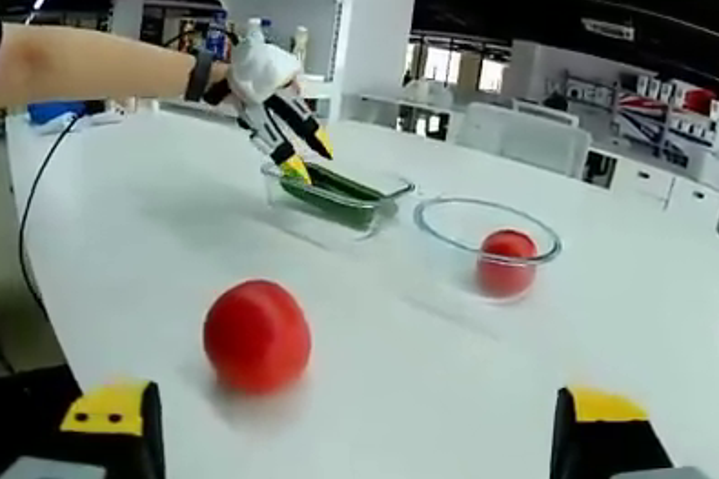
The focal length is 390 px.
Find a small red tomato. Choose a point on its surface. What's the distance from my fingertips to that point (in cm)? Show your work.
Where the fingertips would meet: pixel (390, 363), depth ≈ 12.8 cm
Small red tomato: pixel (501, 279), depth ≈ 38.2 cm
Forward = object depth − fingertip depth = 38.2 − 12.8 = 25.4 cm
Right of the fingertips ≈ 14.0 cm
Down from the fingertips ≈ 2.2 cm
Distance = √(forward² + right² + down²) = √(25.4² + 14.0² + 2.2²) = 29.1 cm
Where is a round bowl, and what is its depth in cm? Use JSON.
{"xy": [521, 243], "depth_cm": 39.1}
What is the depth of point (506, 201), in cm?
72.3
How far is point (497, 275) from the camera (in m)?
0.381
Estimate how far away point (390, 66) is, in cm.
353.6
